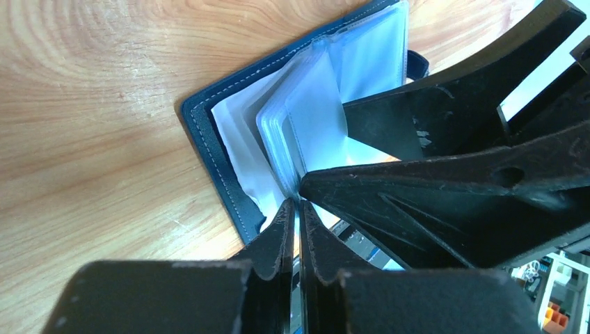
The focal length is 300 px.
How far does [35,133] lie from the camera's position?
0.09m

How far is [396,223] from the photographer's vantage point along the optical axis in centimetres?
13.1

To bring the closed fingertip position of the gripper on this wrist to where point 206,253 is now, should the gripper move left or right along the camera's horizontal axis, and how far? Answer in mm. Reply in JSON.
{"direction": "left", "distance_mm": 47}

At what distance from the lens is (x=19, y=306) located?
0.10 meters

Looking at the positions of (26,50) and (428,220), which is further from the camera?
(428,220)

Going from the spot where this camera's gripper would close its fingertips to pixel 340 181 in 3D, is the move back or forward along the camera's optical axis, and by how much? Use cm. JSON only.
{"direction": "back", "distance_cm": 2.3}

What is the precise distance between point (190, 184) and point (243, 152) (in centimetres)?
2.8

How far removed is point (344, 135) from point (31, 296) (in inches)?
6.01

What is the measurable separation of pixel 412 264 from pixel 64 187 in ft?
0.45

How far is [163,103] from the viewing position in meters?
0.11

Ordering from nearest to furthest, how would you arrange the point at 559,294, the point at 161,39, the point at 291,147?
the point at 161,39 → the point at 291,147 → the point at 559,294

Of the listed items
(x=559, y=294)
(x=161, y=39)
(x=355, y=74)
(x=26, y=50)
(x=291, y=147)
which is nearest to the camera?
(x=26, y=50)

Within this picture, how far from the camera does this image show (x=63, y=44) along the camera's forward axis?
84 mm

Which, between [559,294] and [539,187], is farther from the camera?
[559,294]

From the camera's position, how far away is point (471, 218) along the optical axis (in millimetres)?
114

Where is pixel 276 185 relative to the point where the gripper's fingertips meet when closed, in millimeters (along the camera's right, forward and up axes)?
(-12, 22, 9)

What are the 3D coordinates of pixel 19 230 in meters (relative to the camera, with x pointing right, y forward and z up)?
(-0.087, 0.092, -0.019)

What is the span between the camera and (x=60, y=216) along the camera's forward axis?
98 millimetres

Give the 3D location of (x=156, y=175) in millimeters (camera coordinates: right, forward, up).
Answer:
(-57, 119, -2)

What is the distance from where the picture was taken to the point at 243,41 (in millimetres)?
126

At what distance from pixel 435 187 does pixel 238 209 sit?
9.4 centimetres

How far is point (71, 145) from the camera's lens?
0.308 ft

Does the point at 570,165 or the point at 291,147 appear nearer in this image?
the point at 570,165

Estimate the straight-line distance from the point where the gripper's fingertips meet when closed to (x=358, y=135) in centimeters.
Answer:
5.9

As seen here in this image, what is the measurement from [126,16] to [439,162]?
0.12 metres

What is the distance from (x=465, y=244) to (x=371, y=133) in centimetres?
7.9

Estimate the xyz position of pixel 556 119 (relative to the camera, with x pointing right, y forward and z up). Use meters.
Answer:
(0.102, 0.119, 0.020)
